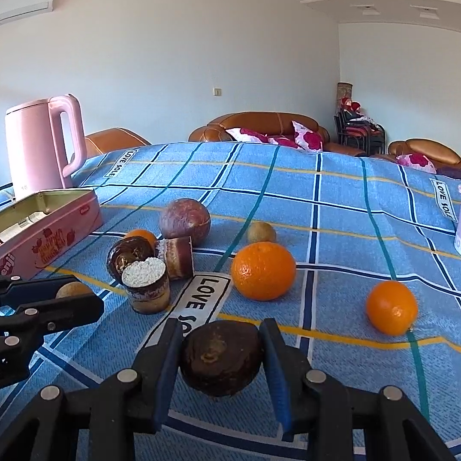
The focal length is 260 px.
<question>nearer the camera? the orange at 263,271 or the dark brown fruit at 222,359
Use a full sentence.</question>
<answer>Out of the orange at 263,271 and the dark brown fruit at 222,359, closest to the camera is the dark brown fruit.</answer>
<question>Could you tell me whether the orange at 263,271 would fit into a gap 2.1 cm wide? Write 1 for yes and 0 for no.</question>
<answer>0</answer>
